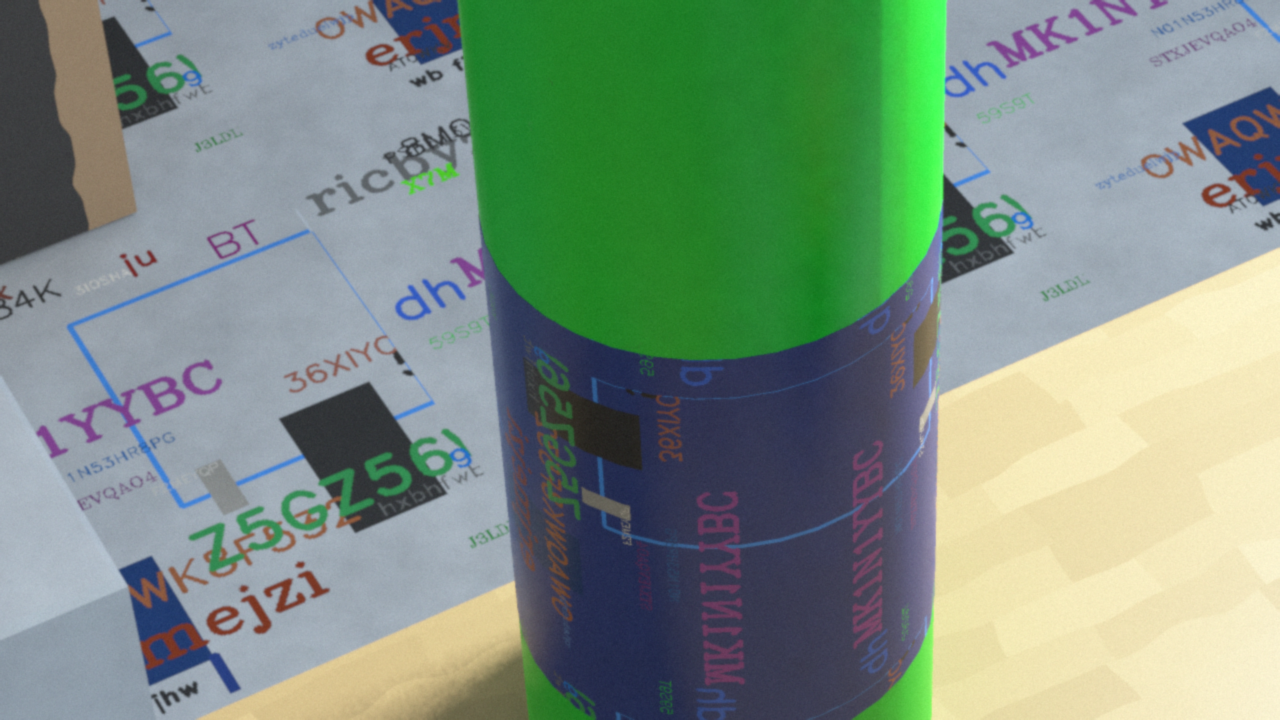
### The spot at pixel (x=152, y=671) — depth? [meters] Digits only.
2.04

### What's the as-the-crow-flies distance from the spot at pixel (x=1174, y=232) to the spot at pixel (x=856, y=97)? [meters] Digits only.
1.59

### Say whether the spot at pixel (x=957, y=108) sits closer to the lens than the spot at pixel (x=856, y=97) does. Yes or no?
No

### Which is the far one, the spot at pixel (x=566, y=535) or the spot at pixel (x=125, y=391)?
spot at pixel (x=125, y=391)

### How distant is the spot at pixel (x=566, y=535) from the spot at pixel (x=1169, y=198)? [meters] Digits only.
1.54

